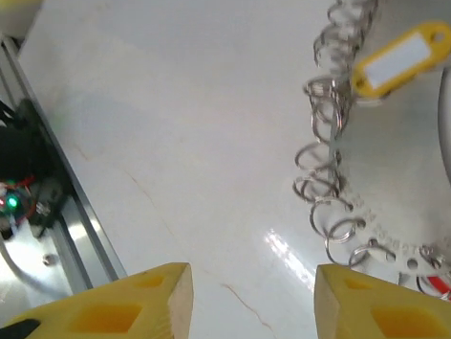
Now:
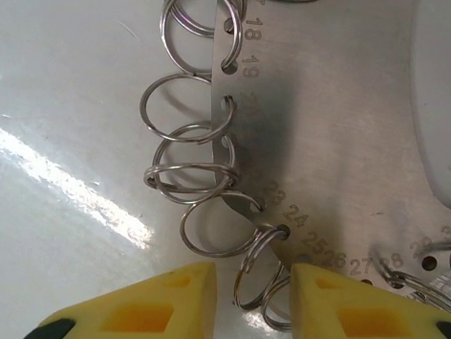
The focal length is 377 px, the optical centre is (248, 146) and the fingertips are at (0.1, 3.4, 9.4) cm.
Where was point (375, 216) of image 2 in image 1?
[418, 218]
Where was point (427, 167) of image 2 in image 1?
out of view
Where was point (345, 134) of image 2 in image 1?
[400, 168]
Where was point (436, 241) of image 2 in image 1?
out of view
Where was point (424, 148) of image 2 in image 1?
out of view
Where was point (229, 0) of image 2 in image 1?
[335, 105]
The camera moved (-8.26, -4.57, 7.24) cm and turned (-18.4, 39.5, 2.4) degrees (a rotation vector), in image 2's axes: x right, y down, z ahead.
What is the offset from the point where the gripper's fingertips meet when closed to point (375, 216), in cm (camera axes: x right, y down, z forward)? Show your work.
Match in image 1: (418, 218)
Lens distortion: small
Corrected for the turn = (418, 218) rotated by (18.4, -39.5, -2.4) degrees = (143, 89)
Shift in x = 143 − 375 = -232 px
Pixels from centre = 143 − 248 = -105 px
Depth = (focal length × move right − pixels from centre × move ahead) / shift = (377 × (-8.26) − (-105) × 7.24) / (-232) = (-3114.02 − (-760.2)) / (-232) = -2353.82 / (-232) = 10.1 cm
Right of the camera = (x − centre x) × depth / focal length = (375 − 248) × 10.1 / 377 = 3.4 cm
Down from the camera = (y − centre y) × depth / focal length = (216 − 146) × 10.1 / 377 = 1.9 cm
Offset = (right, down, depth) − fingertips = (3.4, 1.9, 10.1) − (0.1, 3.4, 9.4) = (3.3, -1.5, 0.7) cm
Would the fingertips close on that exact spot? maybe
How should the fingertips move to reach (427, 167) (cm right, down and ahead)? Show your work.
Match in image 1: out of view, so can't triangulate
Estimated depth ≈ 10.4 cm
Right of the camera = (x − centre x) × depth / focal length = (427 − 248) × 10.4 / 377 = 4.9 cm
Down from the camera = (y − centre y) × depth / focal length = (167 − 146) × 10.4 / 377 = 0.6 cm
Offset = (right, down, depth) − fingertips = (4.9, 0.6, 10.4) − (0.1, 3.4, 9.4) = (4.8, -2.8, 1.0) cm
Would the fingertips close on that exact spot? no
